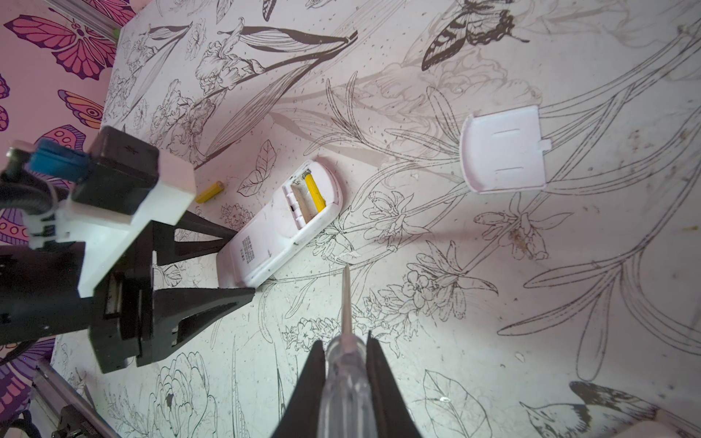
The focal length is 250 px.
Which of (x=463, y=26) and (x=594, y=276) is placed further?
(x=463, y=26)

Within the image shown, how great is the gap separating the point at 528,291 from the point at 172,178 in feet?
0.68

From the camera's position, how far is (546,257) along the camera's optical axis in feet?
0.45

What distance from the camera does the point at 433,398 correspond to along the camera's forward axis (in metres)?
0.15

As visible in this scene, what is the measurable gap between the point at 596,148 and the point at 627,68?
0.04 m

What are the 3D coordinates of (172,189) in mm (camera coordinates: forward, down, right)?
(135, -12, -94)

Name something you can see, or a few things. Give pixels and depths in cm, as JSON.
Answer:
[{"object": "screwdriver", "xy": [343, 364], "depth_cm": 7.8}]

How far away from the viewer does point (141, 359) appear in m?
0.17

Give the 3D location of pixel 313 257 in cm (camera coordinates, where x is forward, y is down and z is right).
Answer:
(21.5, 3.6, -2.7)

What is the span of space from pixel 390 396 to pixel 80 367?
1.988 feet

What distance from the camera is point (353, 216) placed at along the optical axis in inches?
7.91

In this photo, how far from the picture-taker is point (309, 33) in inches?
10.26

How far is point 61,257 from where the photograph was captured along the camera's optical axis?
6.16 inches

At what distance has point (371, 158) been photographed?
0.661 feet

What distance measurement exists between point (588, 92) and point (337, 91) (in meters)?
0.17

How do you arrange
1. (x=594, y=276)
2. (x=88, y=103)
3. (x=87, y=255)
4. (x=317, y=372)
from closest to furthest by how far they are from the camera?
(x=317, y=372), (x=594, y=276), (x=87, y=255), (x=88, y=103)

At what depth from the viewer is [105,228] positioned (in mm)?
134

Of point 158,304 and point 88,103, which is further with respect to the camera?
point 88,103
